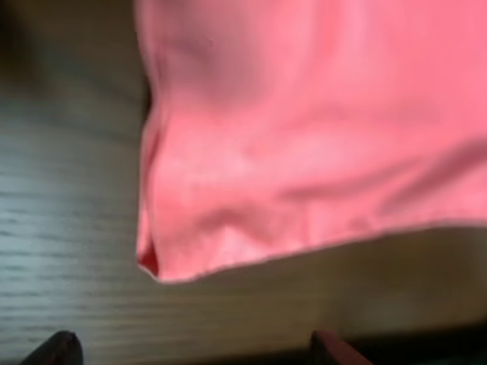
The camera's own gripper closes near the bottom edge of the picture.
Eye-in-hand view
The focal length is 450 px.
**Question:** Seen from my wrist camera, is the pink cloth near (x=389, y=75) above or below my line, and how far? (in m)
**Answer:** Up 0.034 metres.

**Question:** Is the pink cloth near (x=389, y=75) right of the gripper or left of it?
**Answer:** Right.

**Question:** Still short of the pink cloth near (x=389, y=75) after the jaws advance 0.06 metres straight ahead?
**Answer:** Yes.

